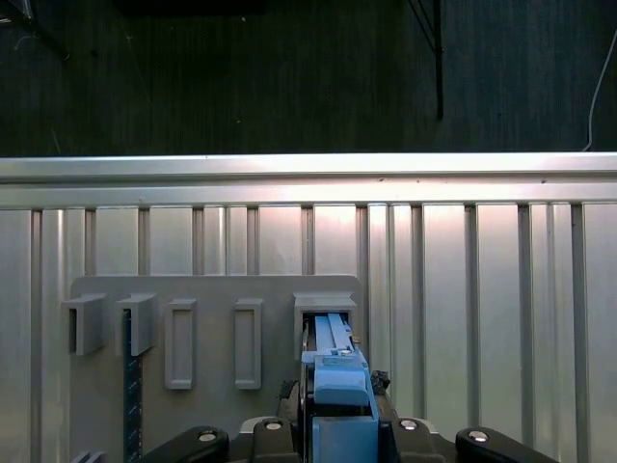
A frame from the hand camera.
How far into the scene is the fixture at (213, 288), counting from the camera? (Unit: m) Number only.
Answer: 0.266
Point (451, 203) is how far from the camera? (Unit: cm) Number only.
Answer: 27.9
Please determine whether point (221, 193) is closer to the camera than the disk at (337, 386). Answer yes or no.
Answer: No.
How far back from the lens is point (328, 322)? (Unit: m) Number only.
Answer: 0.214
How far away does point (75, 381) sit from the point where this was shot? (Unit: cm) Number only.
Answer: 26.7
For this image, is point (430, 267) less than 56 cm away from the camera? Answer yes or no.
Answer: Yes.
